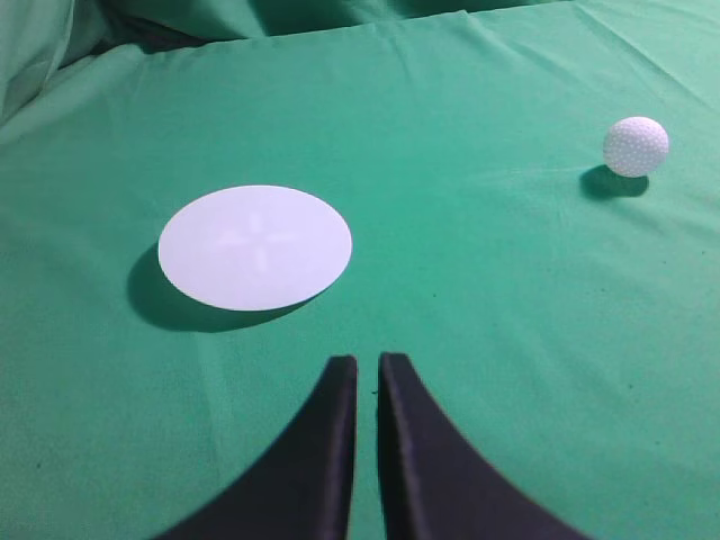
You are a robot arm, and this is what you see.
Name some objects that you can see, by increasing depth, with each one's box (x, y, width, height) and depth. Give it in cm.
1. white round plate: [159, 186, 193, 124]; 34.3 cm
2. white golf ball: [603, 117, 66, 61]; 35.2 cm

